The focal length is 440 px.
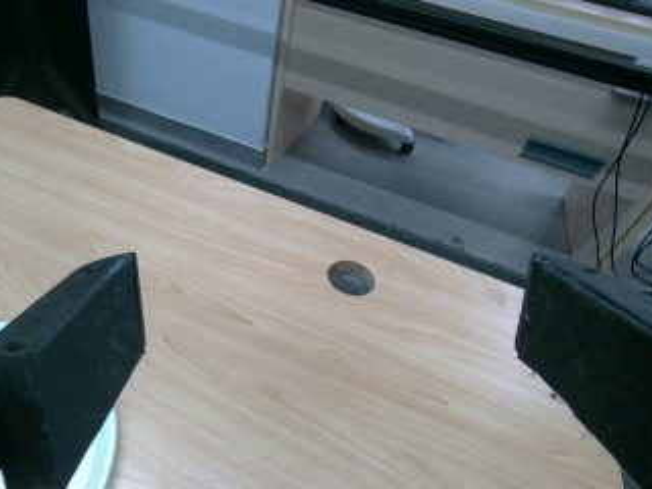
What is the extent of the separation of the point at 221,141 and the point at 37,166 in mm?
1220

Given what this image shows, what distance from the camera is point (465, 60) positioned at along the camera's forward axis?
125.5cm

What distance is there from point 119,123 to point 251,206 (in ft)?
4.881

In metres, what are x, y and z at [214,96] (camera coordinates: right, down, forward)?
(-0.403, -0.535, 1.571)

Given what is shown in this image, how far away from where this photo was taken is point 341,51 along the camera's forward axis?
1349 millimetres

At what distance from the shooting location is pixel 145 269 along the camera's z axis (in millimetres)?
411

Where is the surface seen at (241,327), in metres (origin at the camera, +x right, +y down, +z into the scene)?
(-0.075, 0.072, 0.385)

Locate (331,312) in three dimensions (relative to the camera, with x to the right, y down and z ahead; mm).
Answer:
(4, 64, 418)

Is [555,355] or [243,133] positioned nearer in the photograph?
[555,355]

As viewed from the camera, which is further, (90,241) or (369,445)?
(90,241)

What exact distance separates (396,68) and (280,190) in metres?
0.578

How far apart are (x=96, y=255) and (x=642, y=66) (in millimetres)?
1136

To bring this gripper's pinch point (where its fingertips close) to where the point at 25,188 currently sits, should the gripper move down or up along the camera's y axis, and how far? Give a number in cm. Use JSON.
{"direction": "up", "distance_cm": 6.8}

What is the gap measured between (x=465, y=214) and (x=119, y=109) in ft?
4.668

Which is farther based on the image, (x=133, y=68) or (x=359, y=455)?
(x=133, y=68)

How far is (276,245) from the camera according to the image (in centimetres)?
47.4

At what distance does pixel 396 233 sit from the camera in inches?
59.19

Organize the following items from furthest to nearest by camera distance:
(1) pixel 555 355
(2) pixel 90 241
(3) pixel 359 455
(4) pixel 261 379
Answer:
(2) pixel 90 241 → (4) pixel 261 379 → (3) pixel 359 455 → (1) pixel 555 355

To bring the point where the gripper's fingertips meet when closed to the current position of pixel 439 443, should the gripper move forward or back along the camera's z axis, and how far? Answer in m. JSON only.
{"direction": "forward", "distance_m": 0.230}

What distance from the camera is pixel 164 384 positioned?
0.329 m

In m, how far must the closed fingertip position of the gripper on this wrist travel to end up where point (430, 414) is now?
0.291

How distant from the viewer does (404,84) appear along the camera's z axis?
1347mm

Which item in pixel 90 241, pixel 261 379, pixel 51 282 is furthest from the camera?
pixel 90 241

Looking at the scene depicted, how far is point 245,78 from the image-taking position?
1.489 m

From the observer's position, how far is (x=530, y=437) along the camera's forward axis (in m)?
0.365

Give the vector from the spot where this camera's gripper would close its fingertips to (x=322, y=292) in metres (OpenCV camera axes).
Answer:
(-0.004, 0.040, 0.323)

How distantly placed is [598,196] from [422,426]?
1292mm
